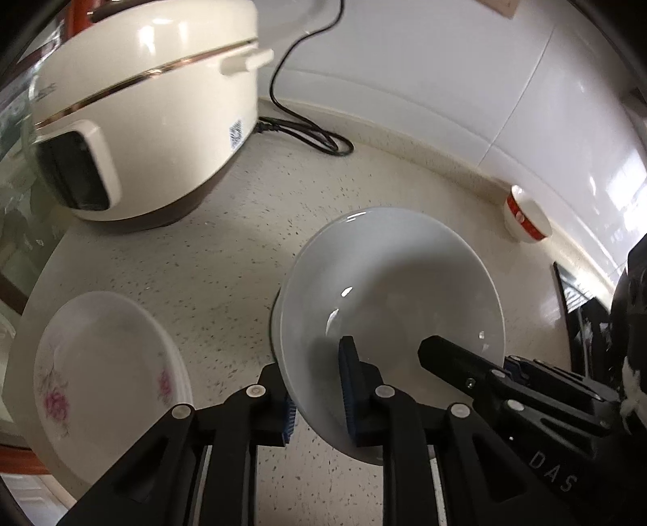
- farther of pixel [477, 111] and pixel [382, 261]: pixel [477, 111]
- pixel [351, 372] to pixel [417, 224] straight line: 7.3 cm
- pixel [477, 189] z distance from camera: 35.8 cm
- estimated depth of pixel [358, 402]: 6.9 cm
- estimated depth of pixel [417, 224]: 10.8 cm
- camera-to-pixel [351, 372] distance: 8.2 cm
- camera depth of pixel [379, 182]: 31.5 cm
